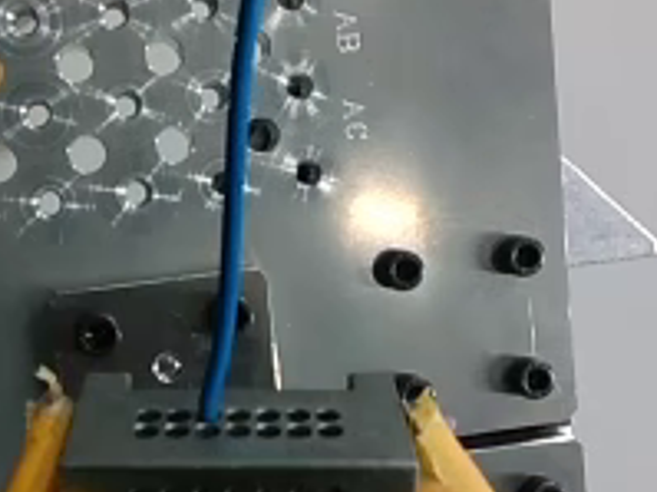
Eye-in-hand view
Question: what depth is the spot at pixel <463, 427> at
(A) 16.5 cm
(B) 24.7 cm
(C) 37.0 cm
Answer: B

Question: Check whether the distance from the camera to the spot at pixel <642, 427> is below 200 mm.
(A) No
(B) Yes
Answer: A

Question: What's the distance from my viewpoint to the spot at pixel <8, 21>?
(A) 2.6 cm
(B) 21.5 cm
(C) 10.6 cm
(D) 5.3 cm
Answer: B

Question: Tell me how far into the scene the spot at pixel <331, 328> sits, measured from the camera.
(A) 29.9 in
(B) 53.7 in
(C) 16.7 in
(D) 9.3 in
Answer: D

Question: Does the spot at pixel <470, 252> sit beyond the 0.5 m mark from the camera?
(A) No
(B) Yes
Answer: A

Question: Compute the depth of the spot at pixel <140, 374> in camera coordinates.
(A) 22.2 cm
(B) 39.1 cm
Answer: A

